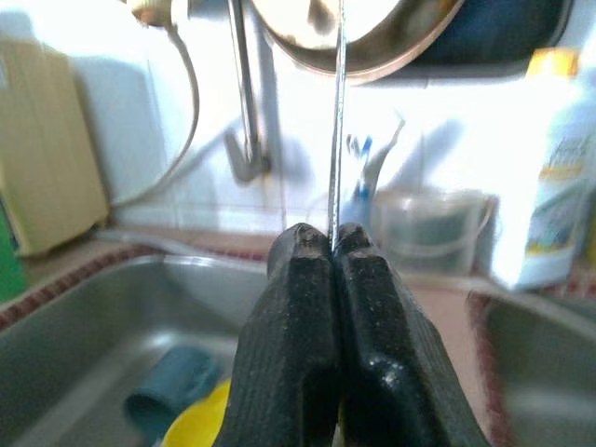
Query: Which is nearer to us in this shot, pixel [430, 188] or pixel [332, 288]? Tell me briefly.
Result: Pixel [332, 288] is nearer the lens.
Query: Find the depth of pixel [276, 81]. Tell me briefly.
Result: Around 494 mm.
Query: Which of the two, pixel [518, 105] or pixel [406, 87], is further from the camera? Tell me briefly.
Result: Pixel [406, 87], by depth.
Query: Camera-to-pixel [402, 250] range? Tell me briefly.
Result: I'd estimate 400 mm.
Query: I'd like to know the distance between pixel [276, 81] and pixel [430, 188]. Tell me briefly.
Result: approx 246 mm
Query: Camera distance of pixel [476, 284]? Tell me briefly.
Result: Estimated at 398 mm.
Query: How far off is pixel [518, 105] from pixel [402, 250]? Tell me briefly.
Result: About 180 mm, straight-line.
